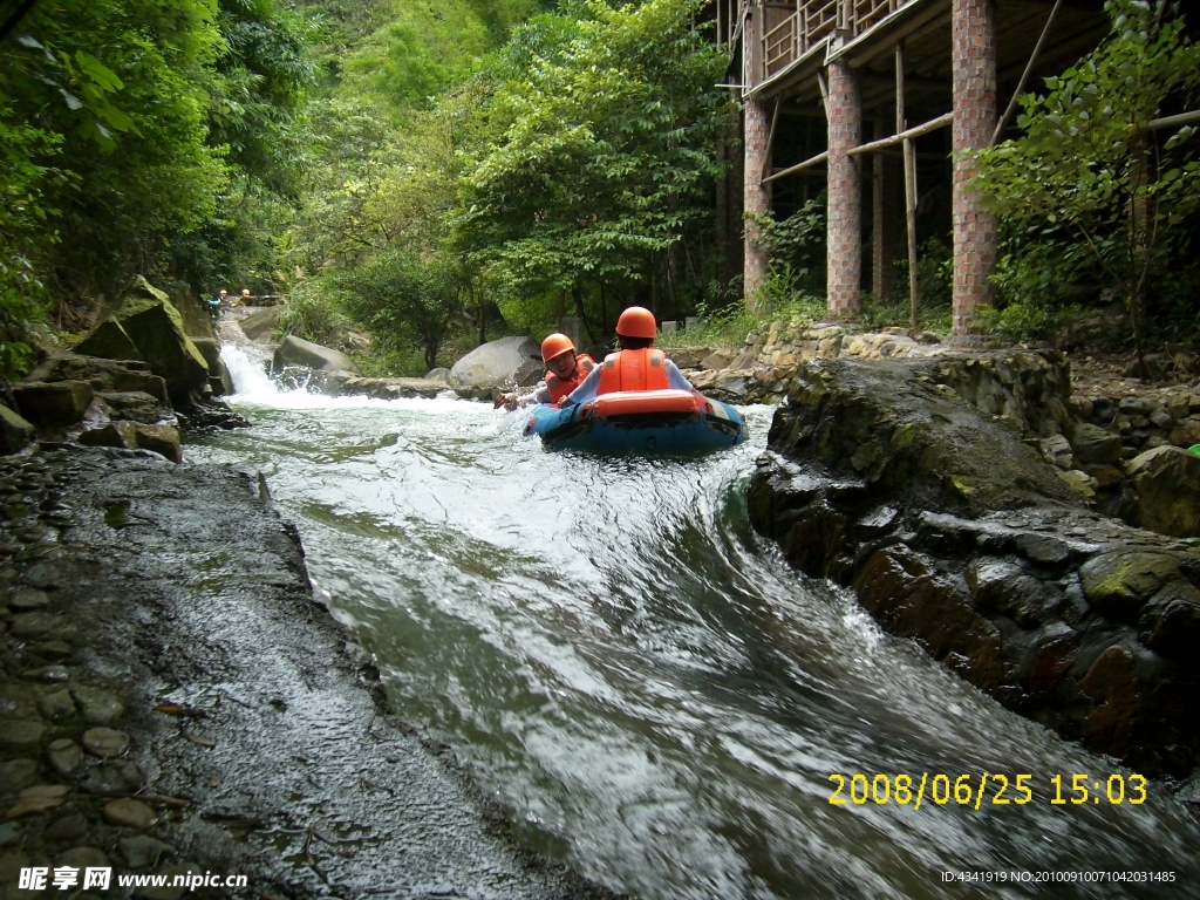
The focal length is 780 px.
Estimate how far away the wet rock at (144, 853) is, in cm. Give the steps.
Edge pixels: (120, 854), (170, 847)
Real span ≈ 10.8 cm
Span in the image = √((170 - 120)² + (854 - 847)²) = 50 px
Distance from the camera = focal length · real span / span in the image = 780 · 10.8 / 50 = 168.5 cm
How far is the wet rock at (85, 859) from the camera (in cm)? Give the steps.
Edge pixels: (55, 859), (107, 857)
Real span ≈ 10.9 cm
Span in the image = √((107 - 55)² + (859 - 857)²) = 52 px
Distance from the camera = focal length · real span / span in the image = 780 · 10.9 / 52 = 163.5 cm
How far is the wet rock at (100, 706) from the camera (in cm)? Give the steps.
Edge pixels: (70, 694), (123, 708)
Real span ≈ 14.9 cm
Span in the image = √((123 - 70)² + (708 - 694)²) = 55 px
Distance from the camera = focal length · real span / span in the image = 780 · 14.9 / 55 = 211.3 cm
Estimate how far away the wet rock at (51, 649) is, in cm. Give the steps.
Edge pixels: (31, 650), (71, 650)
Real span ≈ 12.2 cm
Span in the image = 71 - 31 = 40 px
Distance from the camera = focal length · real span / span in the image = 780 · 12.2 / 40 = 237.9 cm
